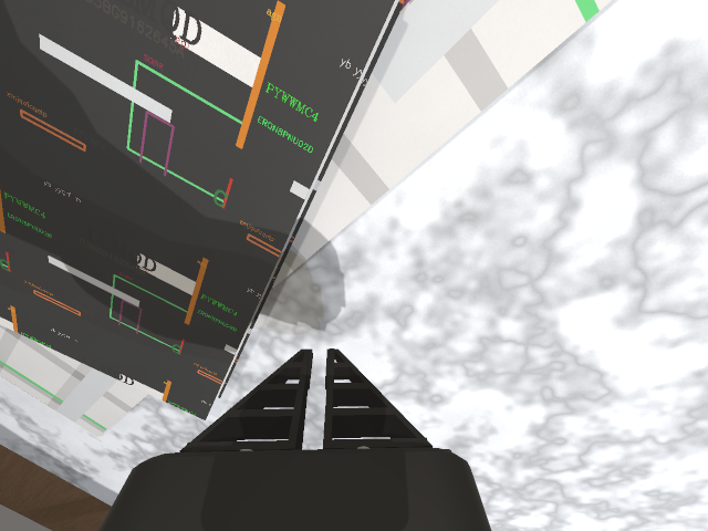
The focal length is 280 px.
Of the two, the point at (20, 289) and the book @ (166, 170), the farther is the point at (20, 289).
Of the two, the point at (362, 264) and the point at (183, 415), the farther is the point at (183, 415).
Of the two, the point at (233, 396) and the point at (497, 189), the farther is the point at (233, 396).
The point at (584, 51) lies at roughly 0.082 m from the camera.
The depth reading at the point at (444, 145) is 0.098 m.
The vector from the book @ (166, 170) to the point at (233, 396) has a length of 0.145 m.
